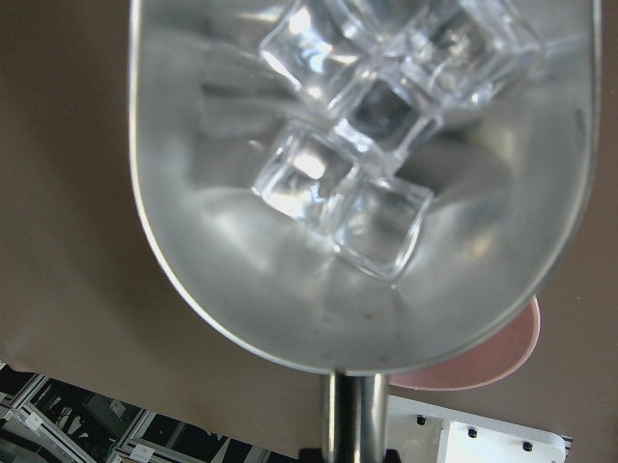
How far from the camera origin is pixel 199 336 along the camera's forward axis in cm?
66.9

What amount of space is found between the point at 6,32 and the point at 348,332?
0.474 m

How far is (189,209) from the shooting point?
10.7cm

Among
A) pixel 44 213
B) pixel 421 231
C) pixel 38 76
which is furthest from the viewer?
pixel 44 213

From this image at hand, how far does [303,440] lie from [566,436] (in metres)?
0.438

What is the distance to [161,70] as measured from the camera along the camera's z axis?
0.378 feet

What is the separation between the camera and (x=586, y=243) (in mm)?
333

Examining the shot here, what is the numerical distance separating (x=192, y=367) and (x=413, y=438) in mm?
376

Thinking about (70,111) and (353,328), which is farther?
(70,111)

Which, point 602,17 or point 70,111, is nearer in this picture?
point 602,17

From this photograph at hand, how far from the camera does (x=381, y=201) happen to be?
0.114 m

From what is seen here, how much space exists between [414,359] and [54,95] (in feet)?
1.557

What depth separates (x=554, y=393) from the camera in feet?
1.505

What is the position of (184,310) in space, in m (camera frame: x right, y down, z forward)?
(-0.178, 0.114, 0.635)

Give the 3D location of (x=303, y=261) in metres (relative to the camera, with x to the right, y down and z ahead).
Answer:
(-0.002, 0.008, 0.106)

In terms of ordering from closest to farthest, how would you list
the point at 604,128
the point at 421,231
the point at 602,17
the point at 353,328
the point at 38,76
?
1. the point at 353,328
2. the point at 421,231
3. the point at 602,17
4. the point at 604,128
5. the point at 38,76

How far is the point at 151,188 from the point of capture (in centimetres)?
10.4

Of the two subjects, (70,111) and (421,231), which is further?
(70,111)

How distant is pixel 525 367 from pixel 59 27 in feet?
1.765

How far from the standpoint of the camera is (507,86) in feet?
0.459

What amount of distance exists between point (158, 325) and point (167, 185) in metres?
0.646

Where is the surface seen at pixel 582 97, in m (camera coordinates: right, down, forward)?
(0.087, -0.042, 0.142)

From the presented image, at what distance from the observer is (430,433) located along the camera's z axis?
567mm
